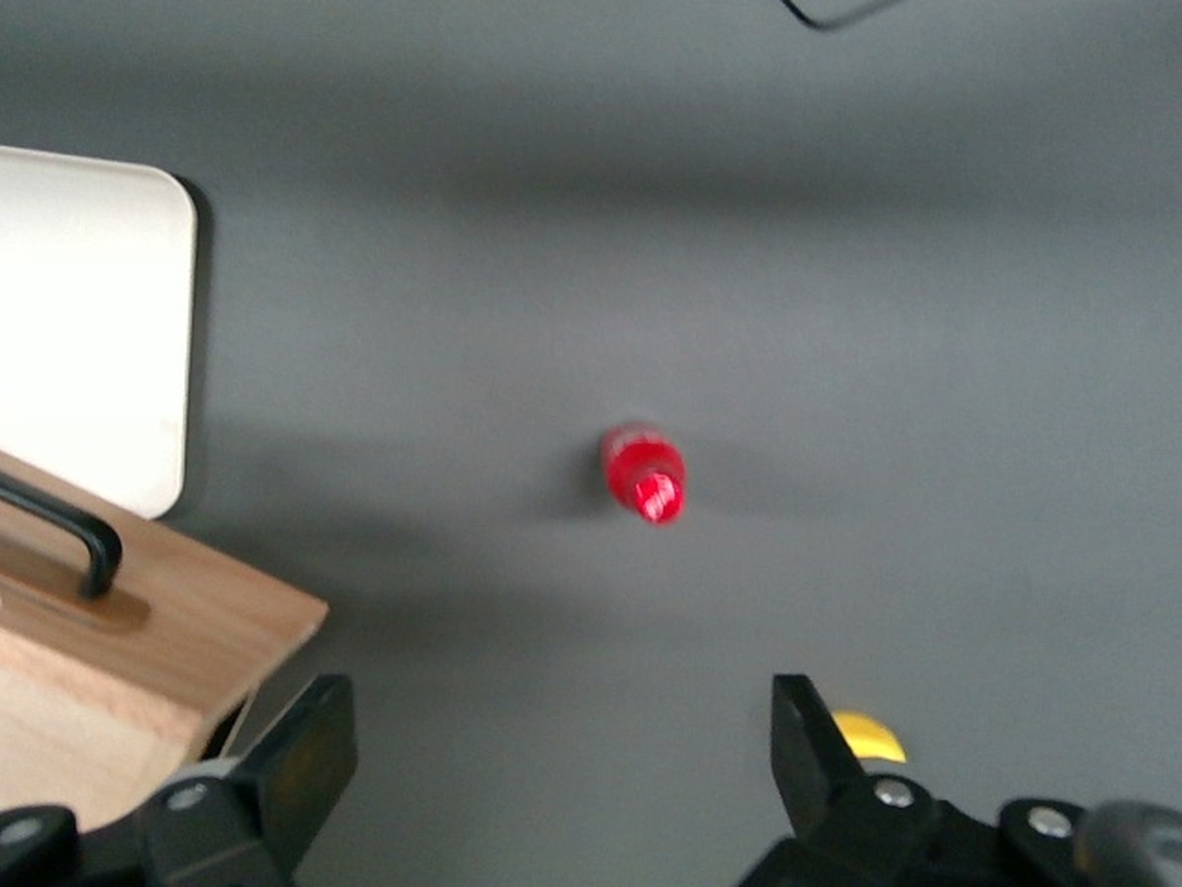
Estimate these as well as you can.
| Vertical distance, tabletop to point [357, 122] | 0 in. |
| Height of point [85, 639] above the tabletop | 11 in. |
